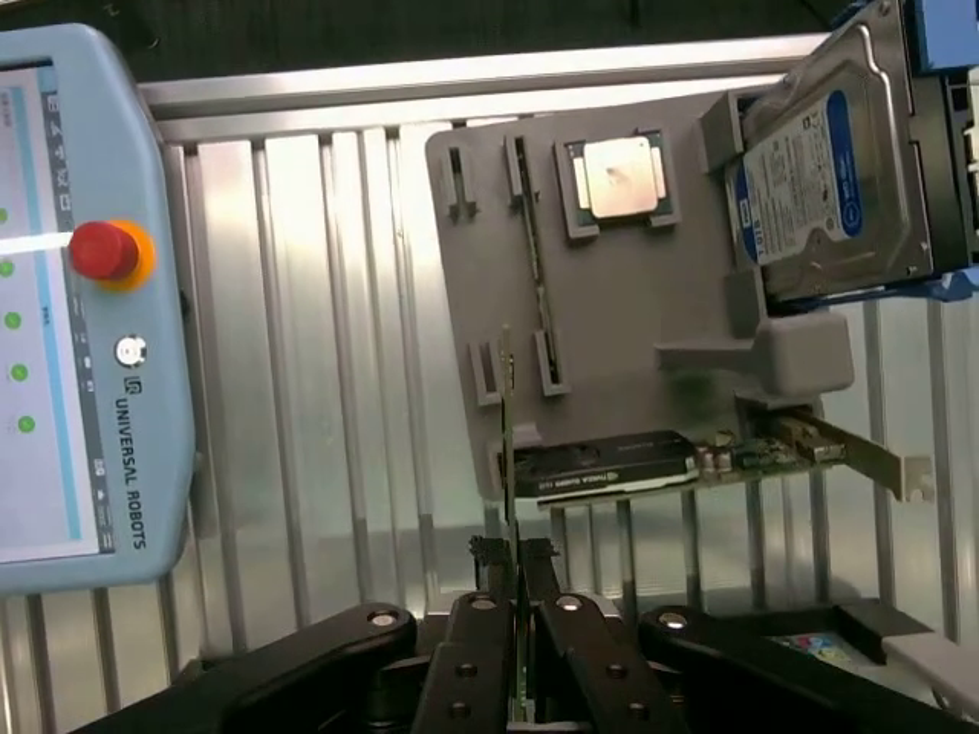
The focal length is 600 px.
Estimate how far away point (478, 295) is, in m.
0.347
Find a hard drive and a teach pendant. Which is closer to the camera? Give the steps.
Hard drive: at (834, 168), depth ≈ 24.4 cm
Teach pendant: at (78, 384), depth ≈ 31.7 cm
Compare the depths: 24.4 < 31.7
Closer: hard drive
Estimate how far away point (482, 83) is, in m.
0.354
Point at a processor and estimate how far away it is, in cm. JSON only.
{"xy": [617, 181], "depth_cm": 33.5}
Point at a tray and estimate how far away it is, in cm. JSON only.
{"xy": [643, 306], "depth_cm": 35.0}
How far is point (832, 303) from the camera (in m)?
0.278
